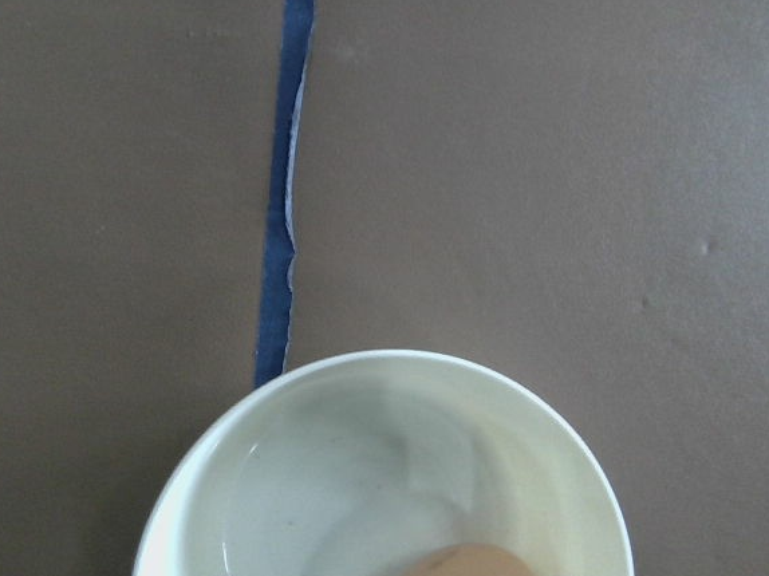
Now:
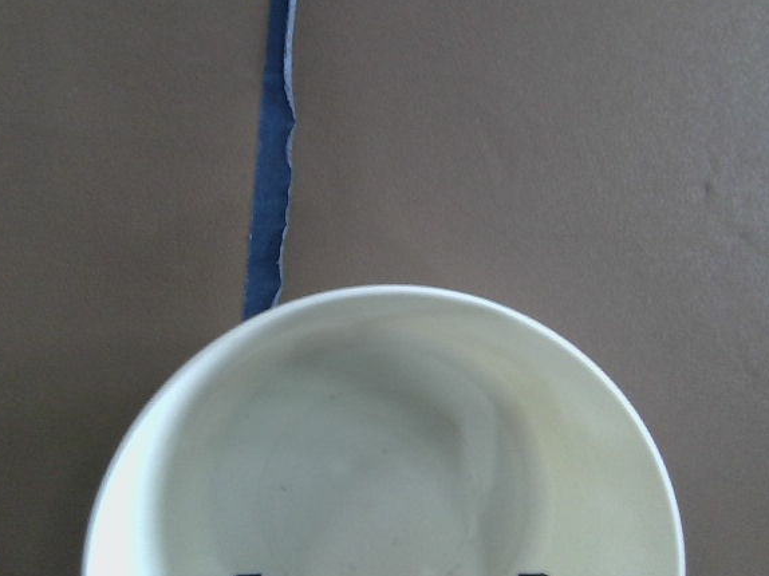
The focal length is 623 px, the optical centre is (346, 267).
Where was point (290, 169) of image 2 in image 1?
[291, 292]
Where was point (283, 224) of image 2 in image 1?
[285, 341]
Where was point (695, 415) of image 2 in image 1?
[641, 497]
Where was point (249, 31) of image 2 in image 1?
[255, 175]
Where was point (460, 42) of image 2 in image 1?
[434, 182]
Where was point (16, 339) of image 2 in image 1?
[48, 449]
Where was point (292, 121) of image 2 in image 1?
[292, 251]
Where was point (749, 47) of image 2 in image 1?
[675, 183]
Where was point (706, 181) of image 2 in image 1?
[643, 296]
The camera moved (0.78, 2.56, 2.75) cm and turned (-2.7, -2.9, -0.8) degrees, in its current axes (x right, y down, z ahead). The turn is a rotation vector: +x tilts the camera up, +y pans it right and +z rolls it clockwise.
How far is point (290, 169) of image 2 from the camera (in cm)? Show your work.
In image 1: (291, 292)
Lens distortion: small
With the camera's turn undone = (291, 292) rotated by (2.7, 2.9, 0.8) degrees = (323, 262)
Shift in y = 262 - 169 = 93 px
Pixels from centre = 262 - 267 = -5 px
Depth = (focal length * move down - pixels from centre * move ahead) / shift = (623 * 2.56 - (-5) * 2.75) / 93 = (1594.88 - (-13.75)) / 93 = 1608.63 / 93 = 17.3 cm
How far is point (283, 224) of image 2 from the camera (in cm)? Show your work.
In image 1: (285, 341)
Lens distortion: small
With the camera's turn undone = (285, 341) rotated by (2.7, 2.9, 0.8) degrees = (316, 311)
Shift in y = 311 - 224 = 87 px
Pixels from centre = 311 - 267 = 44 px
Depth = (focal length * move down - pixels from centre * move ahead) / shift = (623 * 2.56 - 44 * 2.75) / 87 = (1594.88 - 121) / 87 = 1473.88 / 87 = 16.9 cm
